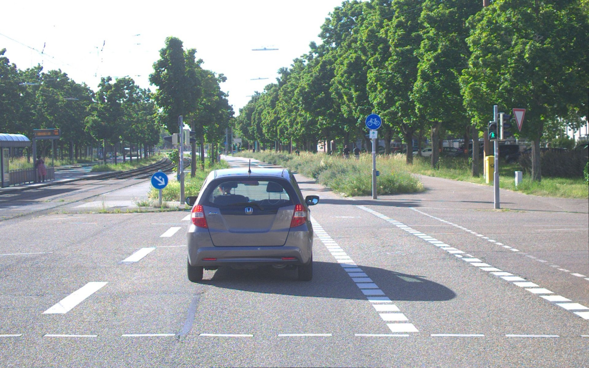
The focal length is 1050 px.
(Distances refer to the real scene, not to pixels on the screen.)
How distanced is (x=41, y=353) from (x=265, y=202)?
15.3ft

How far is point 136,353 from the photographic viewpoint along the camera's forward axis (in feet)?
29.5

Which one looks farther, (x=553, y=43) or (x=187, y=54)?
(x=187, y=54)

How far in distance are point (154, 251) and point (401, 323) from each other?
32.3 feet

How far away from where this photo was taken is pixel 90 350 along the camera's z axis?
9.05m

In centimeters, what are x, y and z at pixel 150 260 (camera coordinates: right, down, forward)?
(-239, 134, 1765)

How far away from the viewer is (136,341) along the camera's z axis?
9.50m

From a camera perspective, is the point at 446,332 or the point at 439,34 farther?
the point at 439,34

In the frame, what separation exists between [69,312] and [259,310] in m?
2.06

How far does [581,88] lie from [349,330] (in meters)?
32.1

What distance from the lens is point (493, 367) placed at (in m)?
8.32

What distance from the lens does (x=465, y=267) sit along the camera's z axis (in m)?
16.3

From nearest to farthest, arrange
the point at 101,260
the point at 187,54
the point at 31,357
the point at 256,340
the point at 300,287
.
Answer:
the point at 31,357 → the point at 256,340 → the point at 300,287 → the point at 101,260 → the point at 187,54

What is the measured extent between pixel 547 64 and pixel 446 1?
16825mm

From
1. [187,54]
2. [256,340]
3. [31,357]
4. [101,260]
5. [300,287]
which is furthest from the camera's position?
[187,54]

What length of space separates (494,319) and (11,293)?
5999 millimetres

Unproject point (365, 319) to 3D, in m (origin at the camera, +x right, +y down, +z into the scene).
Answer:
(0.75, 1.42, 10.79)

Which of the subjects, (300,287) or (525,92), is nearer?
(300,287)

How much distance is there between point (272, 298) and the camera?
12529mm

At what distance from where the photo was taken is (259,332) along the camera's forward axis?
10.0 metres

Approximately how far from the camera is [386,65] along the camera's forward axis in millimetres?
65903

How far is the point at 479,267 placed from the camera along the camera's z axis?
1629 centimetres

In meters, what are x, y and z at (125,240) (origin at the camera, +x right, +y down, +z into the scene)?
(-3.57, 1.28, 22.45)
